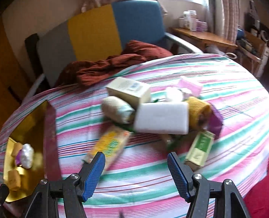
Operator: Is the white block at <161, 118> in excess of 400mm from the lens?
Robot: No
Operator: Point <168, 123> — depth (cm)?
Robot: 18.4cm
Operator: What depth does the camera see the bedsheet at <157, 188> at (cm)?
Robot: 15.1cm
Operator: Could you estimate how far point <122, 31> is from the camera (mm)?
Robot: 744mm
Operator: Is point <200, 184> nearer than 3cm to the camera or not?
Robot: No
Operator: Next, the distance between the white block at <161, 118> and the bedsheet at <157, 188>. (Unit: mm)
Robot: 119mm
